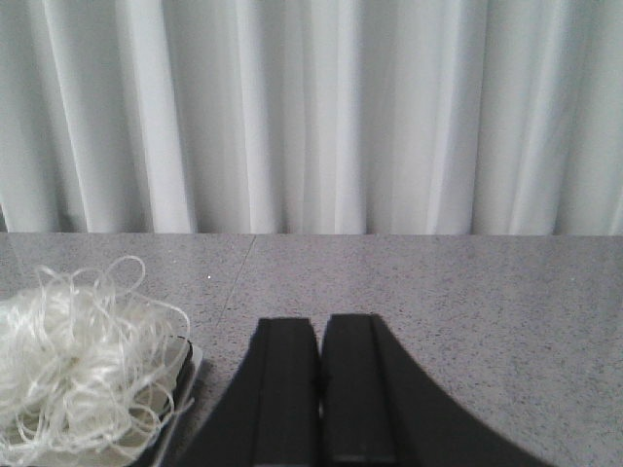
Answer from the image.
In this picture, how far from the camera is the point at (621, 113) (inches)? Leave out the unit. 26.2
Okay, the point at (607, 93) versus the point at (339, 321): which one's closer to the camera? point at (339, 321)
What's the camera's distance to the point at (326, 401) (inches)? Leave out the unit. 3.2
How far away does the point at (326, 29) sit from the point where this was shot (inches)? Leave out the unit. 25.6
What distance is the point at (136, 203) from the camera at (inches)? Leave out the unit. 30.9
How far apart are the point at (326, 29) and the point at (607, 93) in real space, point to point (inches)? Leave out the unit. 15.5
